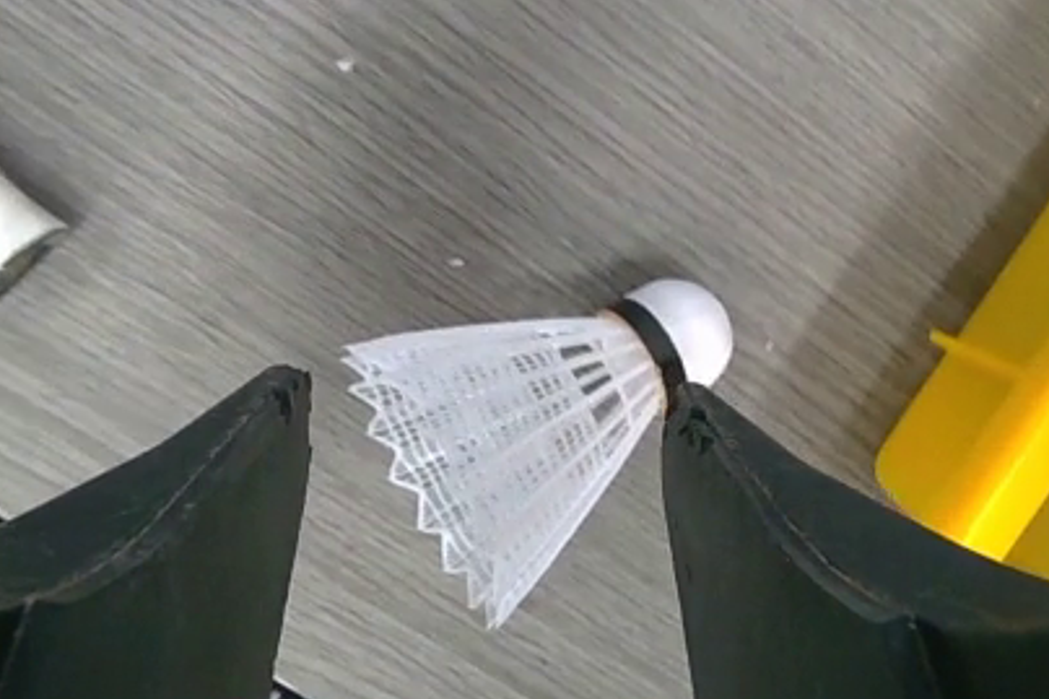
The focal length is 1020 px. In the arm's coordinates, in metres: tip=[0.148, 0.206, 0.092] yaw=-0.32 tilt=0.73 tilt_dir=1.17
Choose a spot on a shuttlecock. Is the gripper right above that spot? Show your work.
Shuttlecock: pixel (505, 422)
Going straight down, the gripper lands at: (465, 329)
Offset right in the image ≈ 0.008 m
Offset up in the image ≈ -0.016 m
Image right, in the arm's axes = (cos(yaw), sin(yaw)) = (cos(-0.32), sin(-0.32)) = (0.949, -0.315)
Image up, in the arm's axes = (-sin(yaw), cos(yaw)) = (0.315, 0.949)
Move = offset right × image right + offset up × image up = 0.008 × (0.949, -0.315) + (-0.016) × (0.315, 0.949) = (0.003, -0.018) m
New position = tip + move = (0.148, 0.206) + (0.003, -0.018) = (0.151, 0.188) m
Length of the move = √(0.003² + (-0.018)²) = 0.018 m
Lined up (within 0.02 m)? 0.018 < 0.02, so yes
